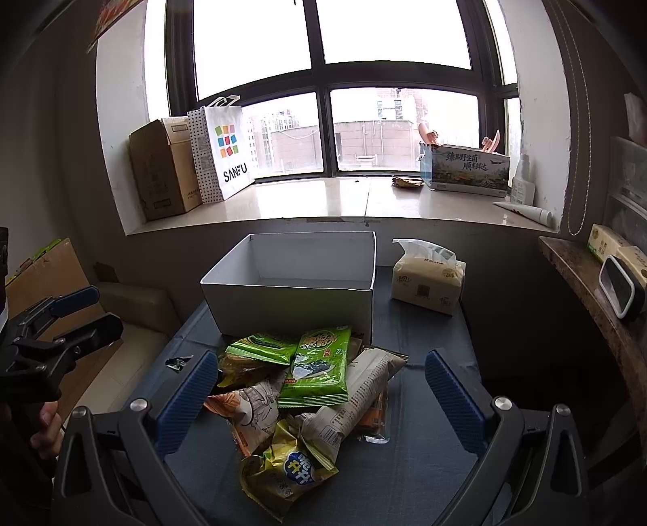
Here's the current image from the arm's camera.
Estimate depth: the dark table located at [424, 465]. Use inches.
8.5 inches
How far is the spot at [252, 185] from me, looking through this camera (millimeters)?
1088 millimeters
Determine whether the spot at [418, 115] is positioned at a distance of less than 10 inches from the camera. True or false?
False
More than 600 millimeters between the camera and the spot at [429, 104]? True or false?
True
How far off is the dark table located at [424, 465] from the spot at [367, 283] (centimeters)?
38.4 centimeters
